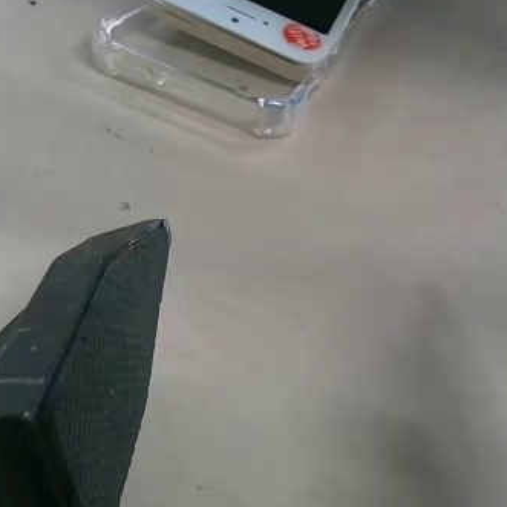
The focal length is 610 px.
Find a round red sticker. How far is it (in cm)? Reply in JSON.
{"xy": [297, 37], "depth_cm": 16.2}
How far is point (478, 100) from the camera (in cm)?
18.3
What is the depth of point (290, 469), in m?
0.100
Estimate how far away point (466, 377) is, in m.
0.117
